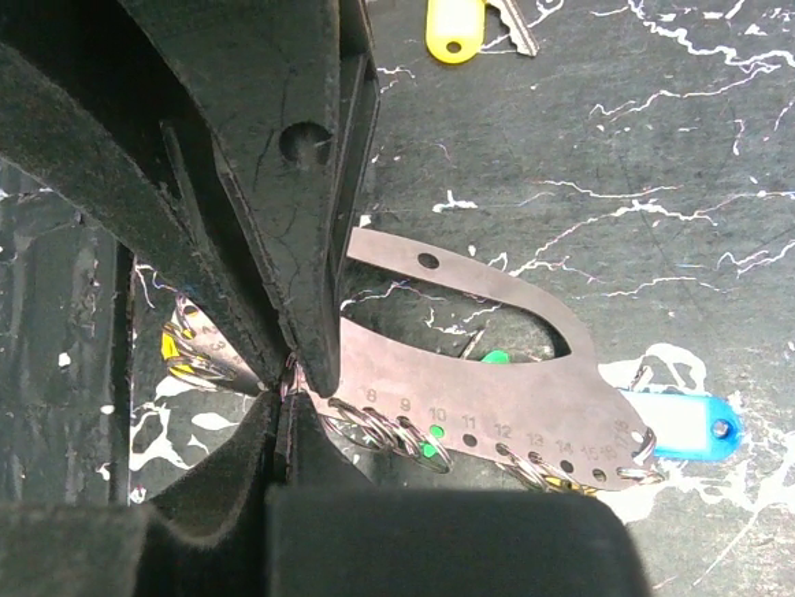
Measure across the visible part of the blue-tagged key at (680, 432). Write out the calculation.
True size ≈ 2.1 cm
Edge pixels: (679, 459), (683, 395)
Apparent size = sqrt((683 - 679)^2 + (459 - 395)^2) = 64 px
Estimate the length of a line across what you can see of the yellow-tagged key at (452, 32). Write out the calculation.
True size ≈ 2.2 cm
Edge pixels: (426, 32), (483, 32)
Apparent size = 483 - 426 = 57 px
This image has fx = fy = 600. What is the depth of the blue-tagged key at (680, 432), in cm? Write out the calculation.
Distance from the camera = focal length * true size / apparent size = 600 * 2.1 / 64 = 19.7 cm
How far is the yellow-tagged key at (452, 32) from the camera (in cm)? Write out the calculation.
Distance from the camera = focal length * true size / apparent size = 600 * 2.2 / 57 = 23.2 cm
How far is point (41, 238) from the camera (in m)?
0.263
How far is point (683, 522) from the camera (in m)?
0.201
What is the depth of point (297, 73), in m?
0.074
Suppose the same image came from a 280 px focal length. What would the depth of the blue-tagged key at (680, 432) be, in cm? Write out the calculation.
Distance from the camera = focal length * true size / apparent size = 280 * 2.1 / 64 = 9.2 cm
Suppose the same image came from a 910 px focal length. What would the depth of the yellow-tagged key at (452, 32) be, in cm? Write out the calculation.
Distance from the camera = focal length * true size / apparent size = 910 * 2.2 / 57 = 35.1 cm
